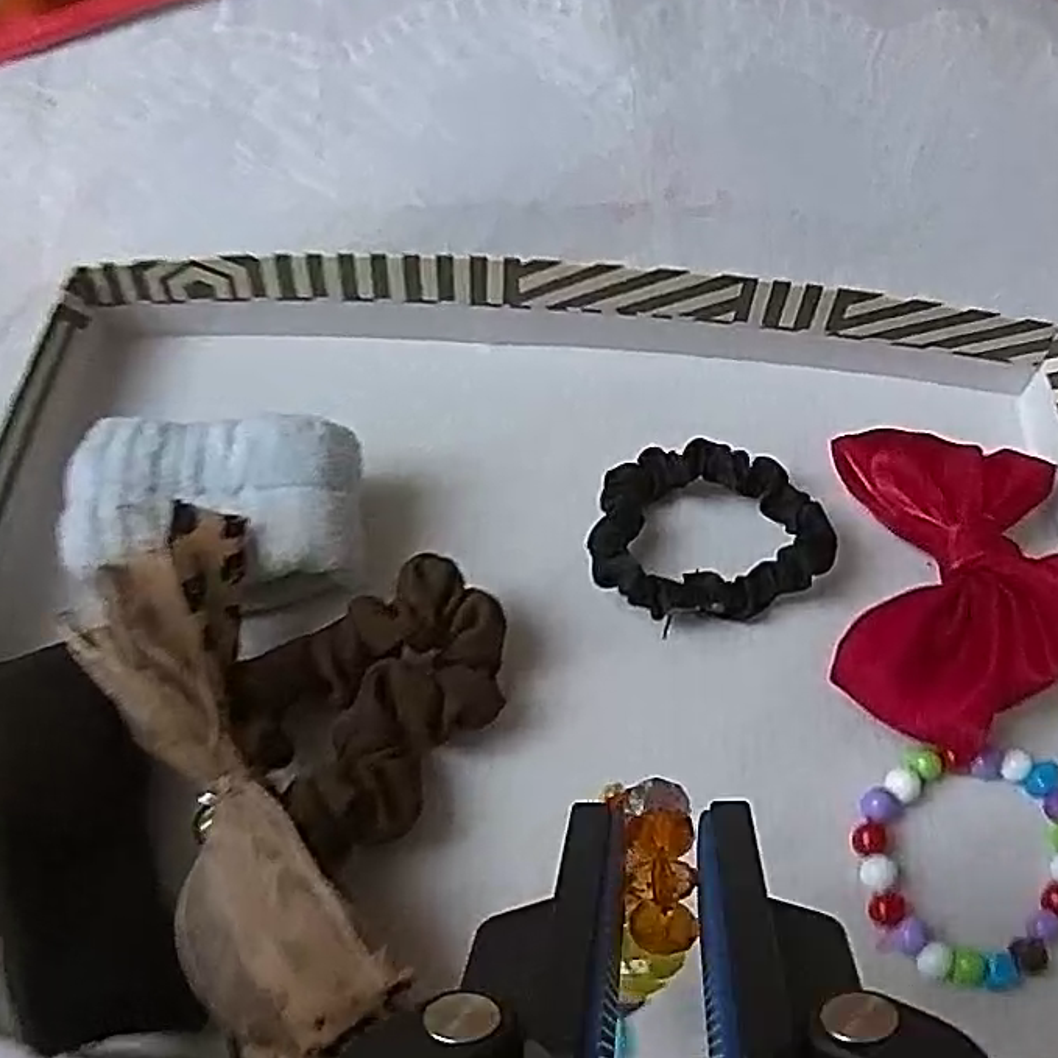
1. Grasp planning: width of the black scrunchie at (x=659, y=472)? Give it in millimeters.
67 mm
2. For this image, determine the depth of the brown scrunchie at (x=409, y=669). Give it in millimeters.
223 mm
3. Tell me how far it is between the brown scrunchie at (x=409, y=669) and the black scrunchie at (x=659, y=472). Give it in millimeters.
94 mm
